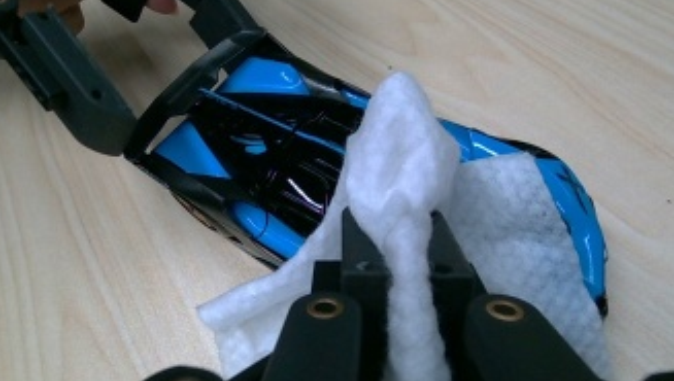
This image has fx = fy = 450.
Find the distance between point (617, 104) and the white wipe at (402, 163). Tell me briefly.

I'd say 108 mm.

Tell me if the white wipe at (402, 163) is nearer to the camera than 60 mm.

No

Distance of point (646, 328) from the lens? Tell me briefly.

Approximately 114 mm.

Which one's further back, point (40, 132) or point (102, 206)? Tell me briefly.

Point (40, 132) is further.

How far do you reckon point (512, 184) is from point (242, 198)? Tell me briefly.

I'd say 77 mm.

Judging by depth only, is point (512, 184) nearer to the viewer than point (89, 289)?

Yes

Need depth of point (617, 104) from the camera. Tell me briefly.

Depth: 156 mm.

